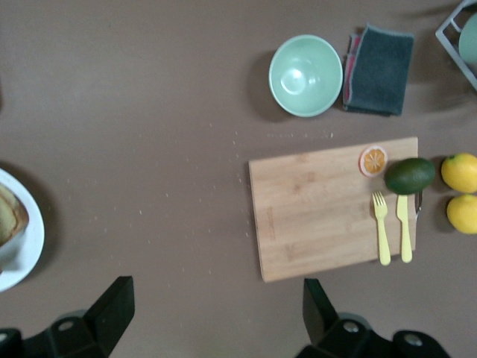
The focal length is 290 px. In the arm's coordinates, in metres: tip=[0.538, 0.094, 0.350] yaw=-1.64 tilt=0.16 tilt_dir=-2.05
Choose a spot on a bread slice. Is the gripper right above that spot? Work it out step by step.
Bread slice: pixel (13, 214)
Where the gripper would land: (202, 178)
Offset right in the image ≈ -0.289 m
Offset up in the image ≈ -0.039 m
Image right, in the arm's axes = (cos(yaw), sin(yaw)) = (cos(-1.64), sin(-1.64)) = (-0.069, -0.998)
Image up, in the arm's axes = (-sin(yaw), cos(yaw)) = (0.998, -0.069)
Move = offset right × image right + offset up × image up = -0.289 × (-0.069, -0.998) + (-0.039) × (0.998, -0.069) = (-0.019, 0.291) m
Goal = tip + move = (0.538, 0.094) + (-0.019, 0.291) = (0.519, 0.385) m
Distance to move = √((-0.019)² + 0.291²) = 0.292 m
Lined up (within 0.02 m)? 0.292 ≥ 0.02, so no
